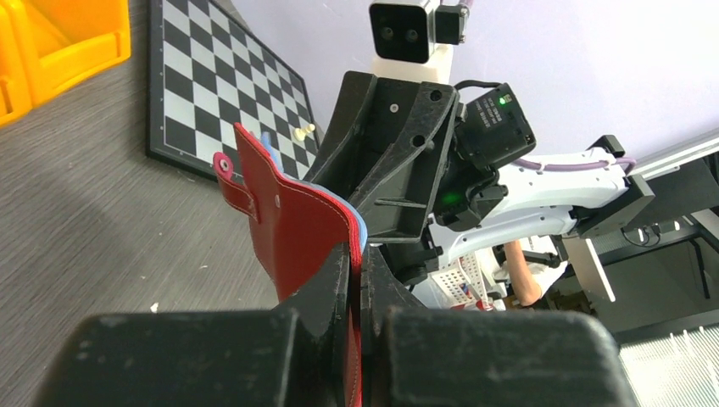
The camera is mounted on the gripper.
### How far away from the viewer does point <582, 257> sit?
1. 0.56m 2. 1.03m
2. 1.03m

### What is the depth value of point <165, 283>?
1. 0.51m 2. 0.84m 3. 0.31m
3. 0.31m

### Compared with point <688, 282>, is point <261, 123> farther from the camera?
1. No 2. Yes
1. No

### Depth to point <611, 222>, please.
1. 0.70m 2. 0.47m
2. 0.47m

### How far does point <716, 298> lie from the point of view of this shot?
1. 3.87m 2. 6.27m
1. 3.87m

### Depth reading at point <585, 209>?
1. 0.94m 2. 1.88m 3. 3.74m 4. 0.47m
4. 0.47m

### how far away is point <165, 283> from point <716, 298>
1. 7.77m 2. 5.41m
2. 5.41m

